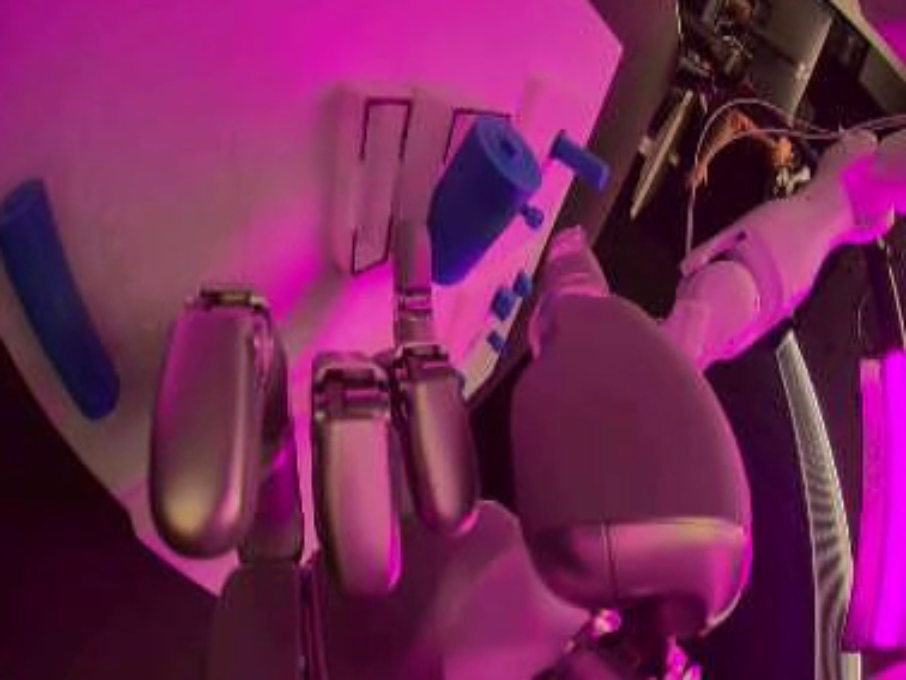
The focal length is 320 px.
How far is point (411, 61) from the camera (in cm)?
9.9
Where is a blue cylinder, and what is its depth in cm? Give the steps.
Location: (482, 192)
Endpoints: (439, 184), (512, 221)
Size in pixels = √((512 - 439)² + (221 - 184)²) = 82 px
True size ≈ 3.1 cm
Distance = focal length × true size / size in pixels = 320 × 3.1 / 82 = 12.1 cm
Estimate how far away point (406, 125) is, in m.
0.099
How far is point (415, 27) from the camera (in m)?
0.092
